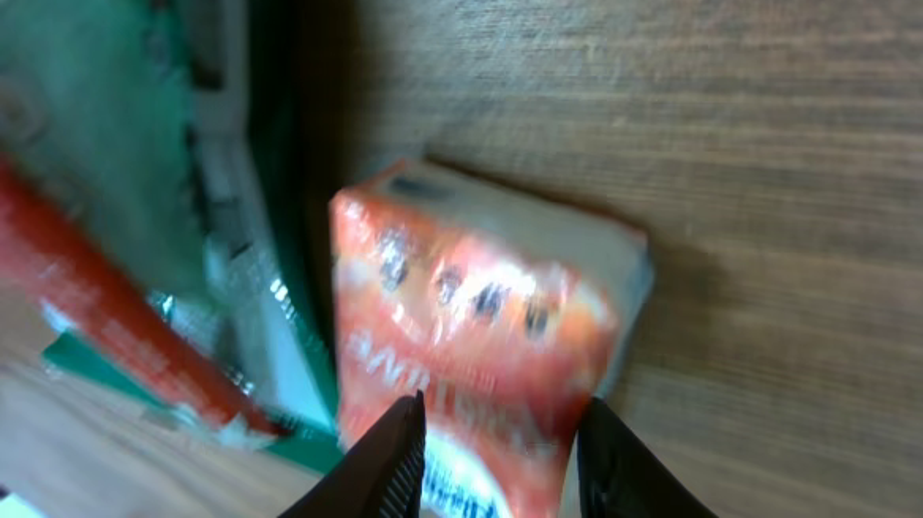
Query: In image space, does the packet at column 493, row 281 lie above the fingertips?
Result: yes
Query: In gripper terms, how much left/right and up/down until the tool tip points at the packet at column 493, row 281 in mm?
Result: 1 millimetre left, then 32 millimetres up
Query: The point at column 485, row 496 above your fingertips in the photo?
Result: no
